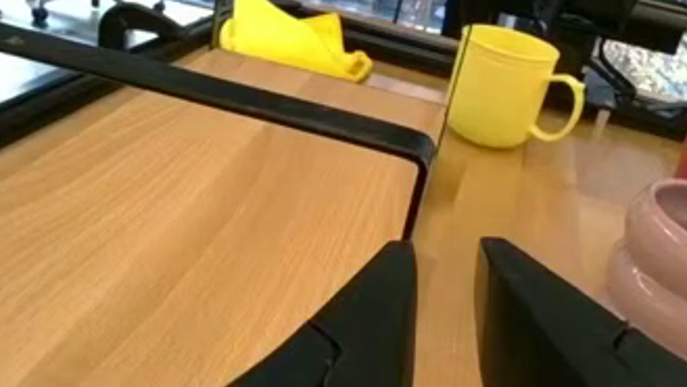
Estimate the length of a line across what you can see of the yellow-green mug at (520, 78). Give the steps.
Actual size ≈ 11.1 cm
Edge pixels: (503, 148), (531, 36)
Apparent size = √((531 − 503)² + (148 − 36)²) = 115 px
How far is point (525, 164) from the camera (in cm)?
59.6
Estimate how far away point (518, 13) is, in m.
1.154
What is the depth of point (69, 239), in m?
0.360
